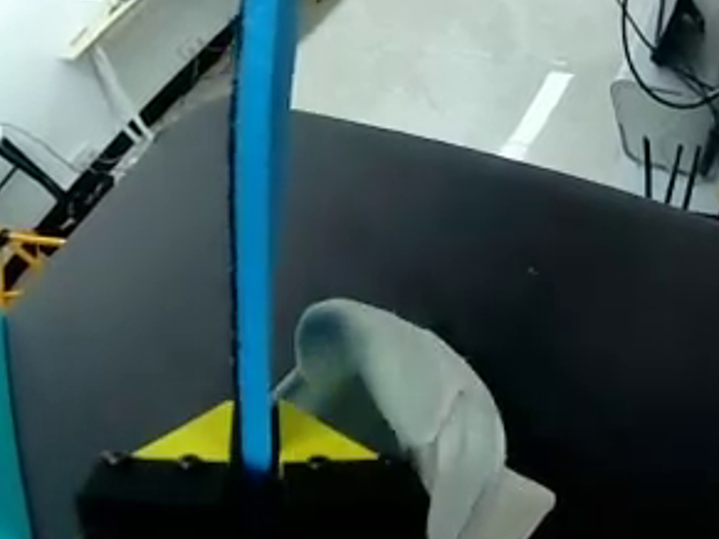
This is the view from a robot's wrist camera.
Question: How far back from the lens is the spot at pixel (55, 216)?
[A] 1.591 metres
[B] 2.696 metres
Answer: [B]

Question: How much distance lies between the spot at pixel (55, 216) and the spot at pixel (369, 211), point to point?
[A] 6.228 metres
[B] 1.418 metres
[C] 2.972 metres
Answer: [C]

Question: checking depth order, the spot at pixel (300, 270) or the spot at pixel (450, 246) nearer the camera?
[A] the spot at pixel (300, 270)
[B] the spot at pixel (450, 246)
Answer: [B]

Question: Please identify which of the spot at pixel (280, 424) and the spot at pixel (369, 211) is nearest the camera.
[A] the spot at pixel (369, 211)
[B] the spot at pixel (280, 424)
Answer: [B]

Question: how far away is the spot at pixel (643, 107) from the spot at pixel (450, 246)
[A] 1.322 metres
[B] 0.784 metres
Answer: [B]

